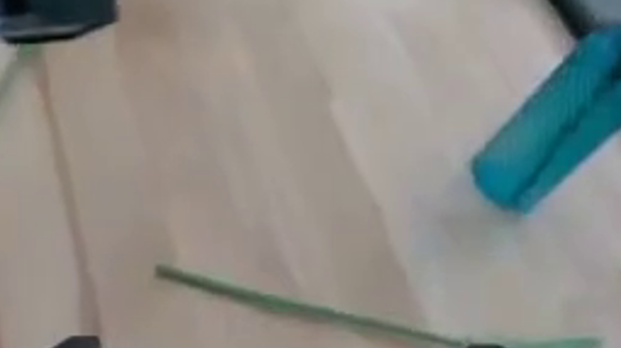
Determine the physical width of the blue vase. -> ~5.0 centimetres
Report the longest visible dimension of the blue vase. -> ~11.0 centimetres
